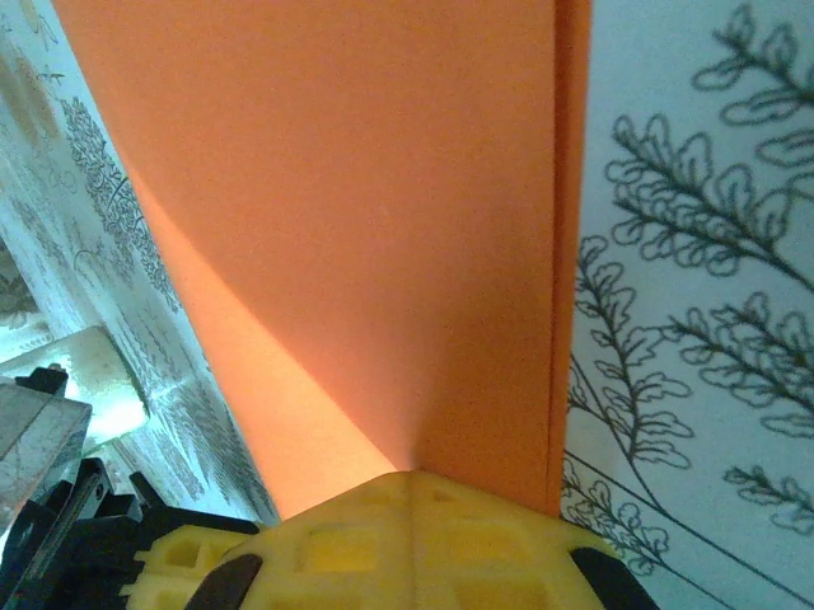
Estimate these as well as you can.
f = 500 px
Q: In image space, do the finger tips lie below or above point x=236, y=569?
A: The finger tips appear above point x=236, y=569 in the camera image.
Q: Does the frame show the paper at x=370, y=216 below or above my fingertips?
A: In the frame, the paper at x=370, y=216 is above the fingertips.
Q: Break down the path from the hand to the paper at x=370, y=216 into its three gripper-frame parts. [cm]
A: In the tool frame, the paper at x=370, y=216 is offset from the fingertips by 0.7 cm to the left, 5.4 cm up and 0.2 cm back.
